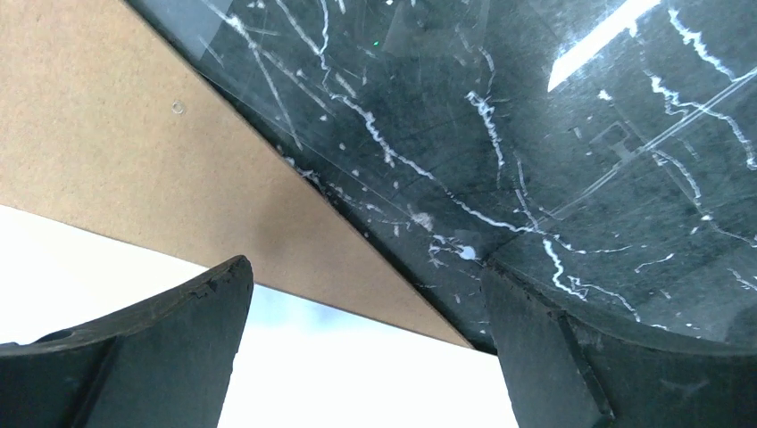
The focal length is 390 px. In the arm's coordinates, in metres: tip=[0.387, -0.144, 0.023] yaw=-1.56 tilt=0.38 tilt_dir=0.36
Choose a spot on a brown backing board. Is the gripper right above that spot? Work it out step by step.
Brown backing board: pixel (156, 177)
Where the gripper would land: (366, 260)
Offset right in the picture ≈ -0.080 m
Offset up in the picture ≈ 0.030 m
Picture right, in the arm's axes = (cos(yaw), sin(yaw)) = (cos(-1.56), sin(-1.56)) = (0.011, -1.000)
Picture up, in the arm's axes = (-sin(yaw), cos(yaw)) = (1.000, 0.011)
Move = offset right × picture right + offset up × picture up = -0.080 × (0.011, -1.000) + 0.030 × (1.000, 0.011) = (0.029, 0.080) m
Target = tip + move = (0.387, -0.144) + (0.029, 0.080) = (0.416, -0.064) m
Length of the move = √(0.029² + 0.080²) = 0.085 m
Lined up (within 0.02 m)? 0.085 ≥ 0.02, so no
